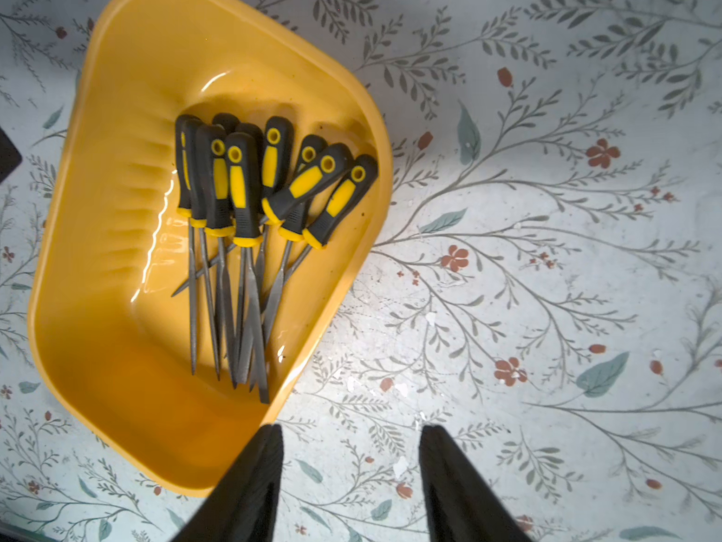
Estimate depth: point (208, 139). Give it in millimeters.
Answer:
186 millimeters
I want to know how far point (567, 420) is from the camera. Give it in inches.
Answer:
7.9 inches
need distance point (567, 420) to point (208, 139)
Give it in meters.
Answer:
0.276 meters
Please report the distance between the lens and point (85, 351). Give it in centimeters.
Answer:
22.0 centimeters
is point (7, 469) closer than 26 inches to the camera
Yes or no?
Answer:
Yes
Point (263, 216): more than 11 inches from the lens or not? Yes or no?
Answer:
No
